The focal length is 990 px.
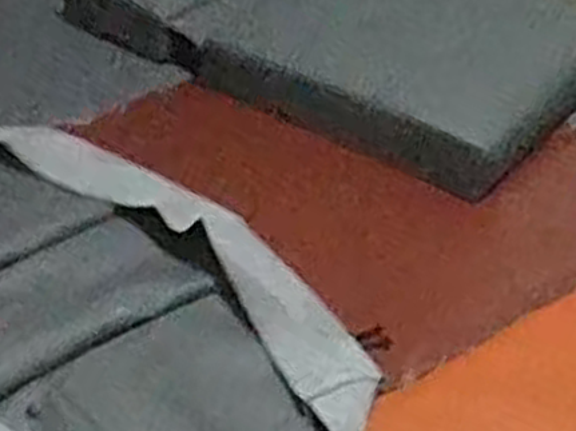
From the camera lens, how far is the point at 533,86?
1.628 meters

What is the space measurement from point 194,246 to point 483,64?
71.5 cm

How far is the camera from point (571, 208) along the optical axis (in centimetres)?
138.4

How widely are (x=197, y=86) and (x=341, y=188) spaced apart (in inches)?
14.76

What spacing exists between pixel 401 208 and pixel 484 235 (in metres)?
0.115

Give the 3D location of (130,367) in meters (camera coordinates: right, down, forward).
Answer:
(-0.172, 0.167, 1.068)

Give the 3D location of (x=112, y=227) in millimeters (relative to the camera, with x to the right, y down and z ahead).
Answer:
(-217, 15, 1218)

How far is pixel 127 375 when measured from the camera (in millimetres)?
1062

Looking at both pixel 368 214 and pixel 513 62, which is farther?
pixel 513 62

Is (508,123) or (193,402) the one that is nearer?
(193,402)

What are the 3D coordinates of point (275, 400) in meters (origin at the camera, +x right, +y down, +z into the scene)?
(-0.013, 0.194, 1.030)

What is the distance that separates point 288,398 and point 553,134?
71.6cm

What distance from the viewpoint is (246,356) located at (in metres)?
1.080

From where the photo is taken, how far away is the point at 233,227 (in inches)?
47.09

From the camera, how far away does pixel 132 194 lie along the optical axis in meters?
1.293

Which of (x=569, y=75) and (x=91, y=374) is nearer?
(x=91, y=374)

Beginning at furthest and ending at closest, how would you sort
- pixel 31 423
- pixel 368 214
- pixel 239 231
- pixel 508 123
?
pixel 508 123
pixel 368 214
pixel 239 231
pixel 31 423

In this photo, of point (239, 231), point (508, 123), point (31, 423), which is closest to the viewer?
point (31, 423)

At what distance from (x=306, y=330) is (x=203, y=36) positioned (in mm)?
709

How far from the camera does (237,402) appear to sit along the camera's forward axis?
1.033 metres

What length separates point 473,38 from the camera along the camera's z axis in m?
1.760

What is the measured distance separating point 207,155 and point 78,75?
0.386m

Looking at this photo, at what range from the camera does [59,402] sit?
3.347ft
